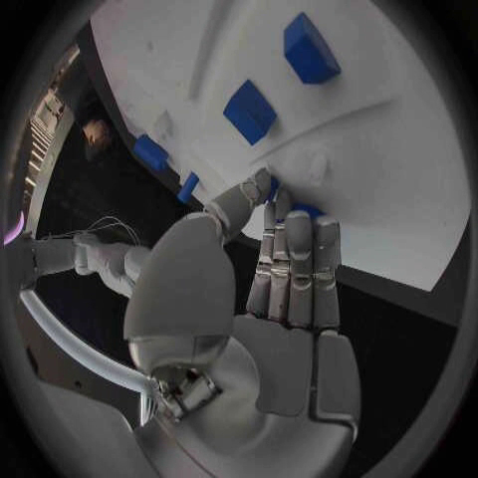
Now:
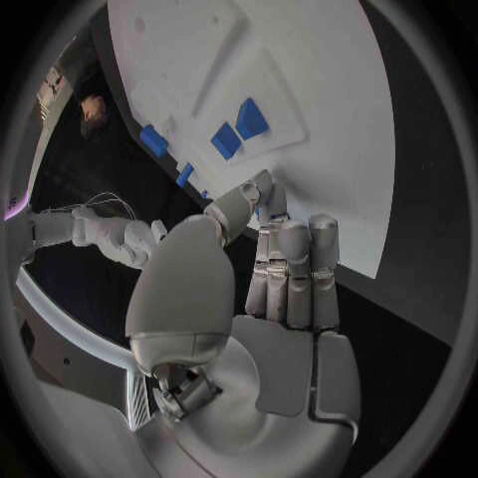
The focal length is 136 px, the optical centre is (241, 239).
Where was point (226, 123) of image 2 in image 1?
[248, 82]
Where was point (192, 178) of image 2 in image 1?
[198, 191]
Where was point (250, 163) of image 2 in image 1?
[282, 155]
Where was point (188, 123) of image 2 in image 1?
[188, 114]
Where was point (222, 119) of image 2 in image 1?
[240, 82]
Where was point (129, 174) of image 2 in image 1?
[134, 197]
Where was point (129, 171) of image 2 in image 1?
[133, 193]
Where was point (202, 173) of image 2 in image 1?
[210, 183]
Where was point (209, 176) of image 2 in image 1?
[219, 186]
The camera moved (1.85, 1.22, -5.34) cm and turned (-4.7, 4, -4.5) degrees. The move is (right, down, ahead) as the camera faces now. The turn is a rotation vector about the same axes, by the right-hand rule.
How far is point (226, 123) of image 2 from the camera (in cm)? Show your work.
In image 1: (248, 82)
Lens distortion: too large to triangulate
Depth ≈ 10.1 cm
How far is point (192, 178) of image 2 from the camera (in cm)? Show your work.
In image 1: (198, 191)
Lens distortion: too large to triangulate
Depth ≈ 29.5 cm
